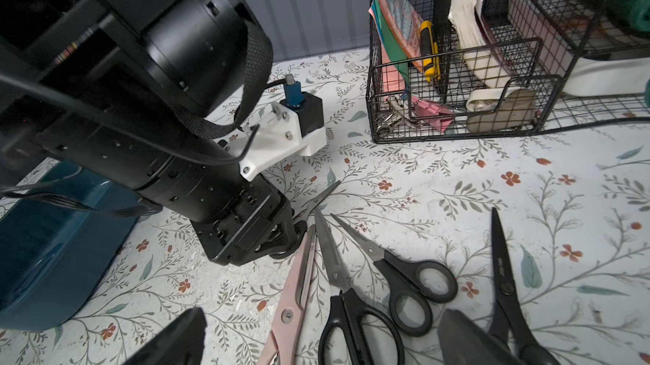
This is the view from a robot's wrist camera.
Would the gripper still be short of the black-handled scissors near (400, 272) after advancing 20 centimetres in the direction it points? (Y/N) N
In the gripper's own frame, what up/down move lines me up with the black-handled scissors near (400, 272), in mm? Go 85 millimetres down.
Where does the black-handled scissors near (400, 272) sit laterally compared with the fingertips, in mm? Just about 69 millimetres to the right.
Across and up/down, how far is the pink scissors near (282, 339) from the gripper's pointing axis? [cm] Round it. The gripper should go 4 centimetres to the left and 13 centimetres down.
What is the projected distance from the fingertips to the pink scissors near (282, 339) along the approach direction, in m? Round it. 0.08 metres or so.
